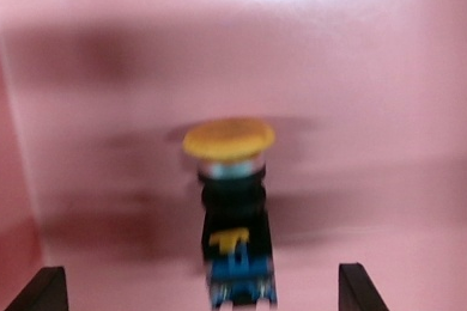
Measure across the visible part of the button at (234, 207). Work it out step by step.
True size ≈ 7.5 cm
Edge pixels: (227, 120), (243, 307)
Apparent size = √((243 − 227)² + (307 − 120)²) = 188 px
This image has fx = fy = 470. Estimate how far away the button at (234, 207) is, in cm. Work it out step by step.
Distance = focal length × true size ÷ apparent size = 470 × 7.5 ÷ 188 = 18.8 cm
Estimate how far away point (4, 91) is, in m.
0.200
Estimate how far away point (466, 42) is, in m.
0.193
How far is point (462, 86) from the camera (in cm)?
19.8
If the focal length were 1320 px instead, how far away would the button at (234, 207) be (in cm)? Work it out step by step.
Distance = focal length × true size ÷ apparent size = 1320 × 7.5 ÷ 188 = 52.7 cm
